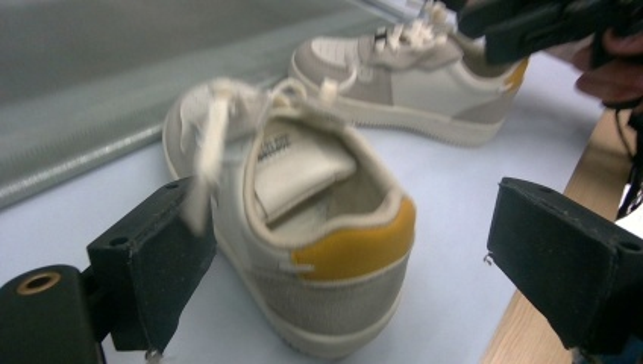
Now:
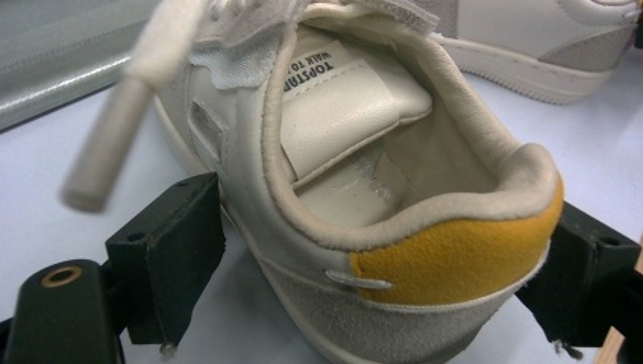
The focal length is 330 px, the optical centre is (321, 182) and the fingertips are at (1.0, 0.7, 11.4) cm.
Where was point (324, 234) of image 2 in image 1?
[277, 241]
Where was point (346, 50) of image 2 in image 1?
[299, 133]
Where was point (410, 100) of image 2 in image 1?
[340, 164]
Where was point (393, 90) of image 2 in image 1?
[329, 158]
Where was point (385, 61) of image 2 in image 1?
[326, 138]
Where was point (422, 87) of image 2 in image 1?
[349, 154]
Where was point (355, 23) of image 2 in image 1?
[302, 119]
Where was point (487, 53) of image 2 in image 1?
[415, 117]
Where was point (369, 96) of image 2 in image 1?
[313, 162]
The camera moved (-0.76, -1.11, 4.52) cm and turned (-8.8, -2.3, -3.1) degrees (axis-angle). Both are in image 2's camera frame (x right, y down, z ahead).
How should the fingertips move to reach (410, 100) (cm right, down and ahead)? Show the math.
Same point in image 1: (340, 164)
Lens distortion: small
Without the rotation = (340, 164) rotated by (8.8, 2.3, 3.1) degrees = (356, 114)
Disparity in x = 356 - 410 = -54 px
Pixels from centre = 356 - 321 = 35 px
Depth = (focal length × move right - pixels from centre × move ahead) / disparity = (330 × (-0.76) - 35 × 4.52) / (-54) = (-250.8 - 158.2) / (-54) = -409 / (-54) = 7.6 cm
Right of the camera = (x - centre x) × depth / focal length = (410 - 321) × 7.6 / 330 = 2.0 cm
Down from the camera = (y - centre y) × depth / focal length = (100 - 182) × 7.6 / 330 = -1.9 cm
Offset = (right, down, depth) - fingertips = (2.0, -1.9, 7.6) - (1.0, 0.7, 11.4) = (1.0, -2.6, -3.8) cm
Is that point where the fingertips would close? no
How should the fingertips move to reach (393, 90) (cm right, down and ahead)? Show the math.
Same point in image 1: (329, 158)
Lens distortion: small
Without the rotation = (329, 158) rotated by (8.8, 2.3, 3.1) degrees = (345, 107)
Disparity in x = 345 - 393 = -48 px
Pixels from centre = 345 - 321 = 24 px
Depth = (focal length × move right - pixels from centre × move ahead) / disparity = (330 × (-0.76) - 24 × 4.52) / (-48) = (-250.8 - 108.48) / (-48) = -359.28 / (-48) = 7.5 cm
Right of the camera = (x - centre x) × depth / focal length = (393 - 321) × 7.5 / 330 = 1.6 cm
Down from the camera = (y - centre y) × depth / focal length = (90 - 182) × 7.5 / 330 = -2.1 cm
Offset = (right, down, depth) - fingertips = (1.6, -2.1, 7.5) - (1.0, 0.7, 11.4) = (0.6, -2.8, -3.9) cm
Is that point where the fingertips would close? no
